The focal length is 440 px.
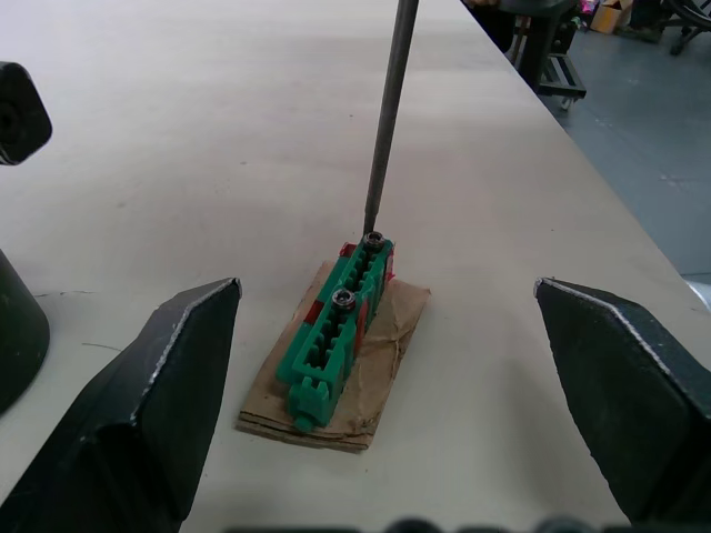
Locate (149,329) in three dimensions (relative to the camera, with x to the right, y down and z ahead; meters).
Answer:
(-0.033, 0.011, 0.070)

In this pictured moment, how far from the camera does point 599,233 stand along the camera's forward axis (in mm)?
151

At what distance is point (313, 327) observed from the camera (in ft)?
0.309

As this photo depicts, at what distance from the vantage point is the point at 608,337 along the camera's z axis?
0.247 feet

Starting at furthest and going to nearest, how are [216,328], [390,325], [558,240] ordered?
[558,240], [390,325], [216,328]

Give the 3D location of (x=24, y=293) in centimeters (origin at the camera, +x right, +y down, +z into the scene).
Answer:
(-7.6, 0.7, 9.9)

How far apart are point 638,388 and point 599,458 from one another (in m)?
0.016

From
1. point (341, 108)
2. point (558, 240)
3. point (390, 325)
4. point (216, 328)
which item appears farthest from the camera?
point (341, 108)

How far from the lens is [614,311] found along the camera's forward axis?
0.076 m

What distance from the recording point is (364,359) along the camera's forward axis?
0.104 metres

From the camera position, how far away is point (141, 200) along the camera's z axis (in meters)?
0.152

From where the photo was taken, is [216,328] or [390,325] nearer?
[216,328]

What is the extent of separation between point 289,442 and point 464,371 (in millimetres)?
45

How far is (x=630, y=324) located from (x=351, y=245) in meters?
0.066

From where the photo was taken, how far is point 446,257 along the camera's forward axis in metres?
0.138

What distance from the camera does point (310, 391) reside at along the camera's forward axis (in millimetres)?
84

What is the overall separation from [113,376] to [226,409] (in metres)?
0.040

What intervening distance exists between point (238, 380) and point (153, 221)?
0.069 metres

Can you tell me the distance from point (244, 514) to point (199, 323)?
3.8cm

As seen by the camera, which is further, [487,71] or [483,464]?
[487,71]

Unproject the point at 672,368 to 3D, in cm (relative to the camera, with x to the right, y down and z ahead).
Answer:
(4.6, 1.5, 6.3)

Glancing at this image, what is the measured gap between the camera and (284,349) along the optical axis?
0.343 feet
